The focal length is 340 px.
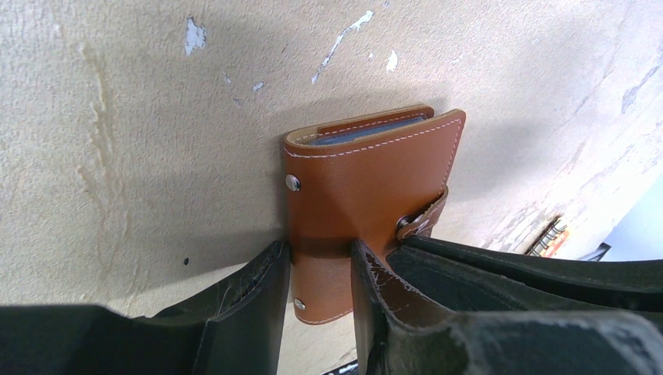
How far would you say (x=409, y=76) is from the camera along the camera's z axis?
13.5 cm

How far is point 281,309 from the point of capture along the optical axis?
12.7cm

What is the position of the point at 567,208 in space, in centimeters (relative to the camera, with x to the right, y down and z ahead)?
(24.9, 2.0, 36.0)

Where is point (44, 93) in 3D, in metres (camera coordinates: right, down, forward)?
(-0.069, -0.023, 0.078)

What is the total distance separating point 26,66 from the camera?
2.92 inches

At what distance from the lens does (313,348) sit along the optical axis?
224 millimetres

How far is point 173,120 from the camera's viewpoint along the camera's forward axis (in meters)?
0.097

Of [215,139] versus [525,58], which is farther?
[525,58]

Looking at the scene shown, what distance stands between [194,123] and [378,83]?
0.069 metres

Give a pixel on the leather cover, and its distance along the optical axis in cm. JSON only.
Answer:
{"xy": [367, 168], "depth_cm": 12.4}

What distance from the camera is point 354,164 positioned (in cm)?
12.0

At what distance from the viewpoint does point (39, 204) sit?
90 mm

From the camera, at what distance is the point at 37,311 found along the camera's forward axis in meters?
0.032

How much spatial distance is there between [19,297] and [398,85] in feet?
0.480

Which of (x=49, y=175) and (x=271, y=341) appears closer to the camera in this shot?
(x=49, y=175)

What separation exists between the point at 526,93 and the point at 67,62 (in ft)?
0.672

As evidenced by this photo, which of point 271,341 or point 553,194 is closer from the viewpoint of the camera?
point 271,341

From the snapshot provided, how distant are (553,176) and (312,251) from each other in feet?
0.803
